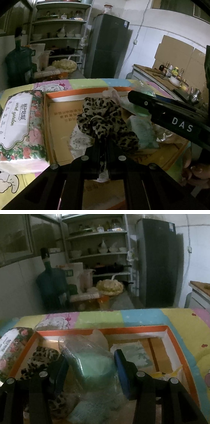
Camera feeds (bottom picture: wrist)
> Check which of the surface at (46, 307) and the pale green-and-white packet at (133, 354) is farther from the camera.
the surface at (46, 307)
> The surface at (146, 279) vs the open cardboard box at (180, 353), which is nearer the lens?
the open cardboard box at (180, 353)
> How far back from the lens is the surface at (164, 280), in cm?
161.6 centimetres
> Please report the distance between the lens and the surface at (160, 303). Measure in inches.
72.9 inches
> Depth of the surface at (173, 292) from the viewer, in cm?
175.0 centimetres
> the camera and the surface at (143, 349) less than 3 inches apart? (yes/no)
no
